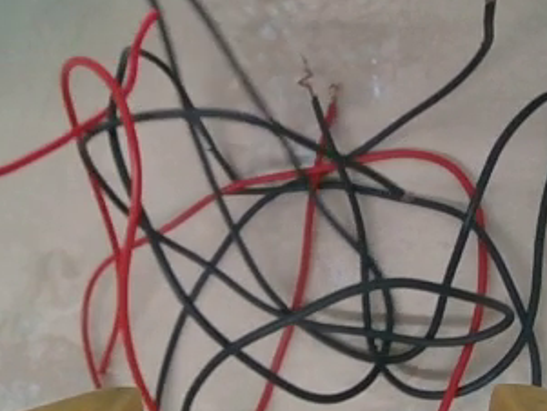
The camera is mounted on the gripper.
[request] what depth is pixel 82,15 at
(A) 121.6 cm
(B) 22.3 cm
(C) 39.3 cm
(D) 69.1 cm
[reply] C
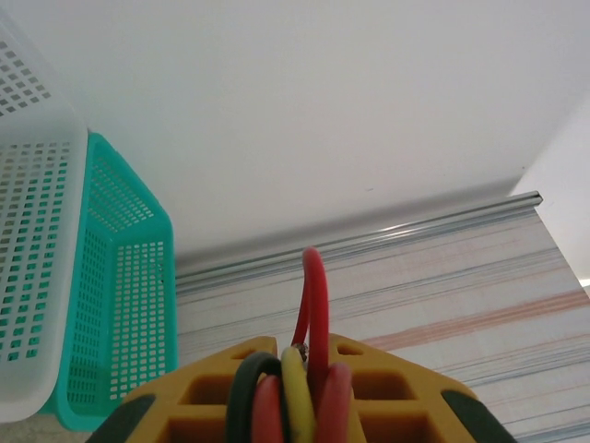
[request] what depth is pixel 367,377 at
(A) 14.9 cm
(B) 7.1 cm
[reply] B
